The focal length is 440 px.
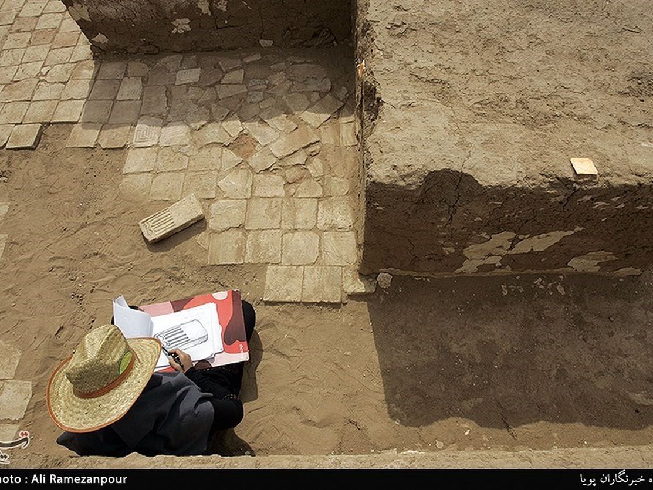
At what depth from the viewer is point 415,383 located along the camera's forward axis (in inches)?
129

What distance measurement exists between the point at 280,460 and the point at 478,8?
3.38m

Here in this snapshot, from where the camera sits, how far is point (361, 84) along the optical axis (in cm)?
368

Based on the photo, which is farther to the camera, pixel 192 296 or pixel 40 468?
pixel 192 296

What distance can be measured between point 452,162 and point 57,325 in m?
3.37

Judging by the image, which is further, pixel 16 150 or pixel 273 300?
pixel 16 150

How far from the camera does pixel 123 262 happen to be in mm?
3941

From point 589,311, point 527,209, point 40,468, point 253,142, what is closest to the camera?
point 40,468

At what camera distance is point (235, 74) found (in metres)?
4.99

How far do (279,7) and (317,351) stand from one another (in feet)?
12.2

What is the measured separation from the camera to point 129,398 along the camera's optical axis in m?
2.24

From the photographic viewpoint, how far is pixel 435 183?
275 cm

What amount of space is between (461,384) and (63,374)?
102 inches

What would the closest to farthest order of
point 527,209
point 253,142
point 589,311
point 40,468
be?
point 40,468, point 527,209, point 589,311, point 253,142

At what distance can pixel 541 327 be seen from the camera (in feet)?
11.3

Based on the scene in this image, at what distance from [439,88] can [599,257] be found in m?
1.81

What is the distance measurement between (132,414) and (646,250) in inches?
143

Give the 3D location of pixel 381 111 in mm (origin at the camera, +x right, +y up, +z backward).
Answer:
(362, 873, -2892)

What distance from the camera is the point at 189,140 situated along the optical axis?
179 inches

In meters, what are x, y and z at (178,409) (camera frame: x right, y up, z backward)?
(-0.84, -0.93, -2.51)

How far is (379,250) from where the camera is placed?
3.38 m

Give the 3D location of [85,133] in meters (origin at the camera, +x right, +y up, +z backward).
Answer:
(-2.55, 1.18, -4.71)

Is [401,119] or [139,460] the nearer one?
[139,460]
